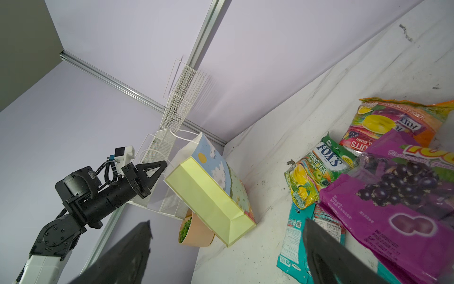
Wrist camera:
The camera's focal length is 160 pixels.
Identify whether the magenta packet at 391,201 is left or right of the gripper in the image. right
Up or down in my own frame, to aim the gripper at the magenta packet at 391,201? down
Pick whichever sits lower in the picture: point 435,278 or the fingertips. point 435,278
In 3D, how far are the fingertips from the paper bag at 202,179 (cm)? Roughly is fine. 33
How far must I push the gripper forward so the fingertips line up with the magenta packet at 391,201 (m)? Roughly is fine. 0.08
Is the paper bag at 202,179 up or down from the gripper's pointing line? down
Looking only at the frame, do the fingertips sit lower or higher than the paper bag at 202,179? lower
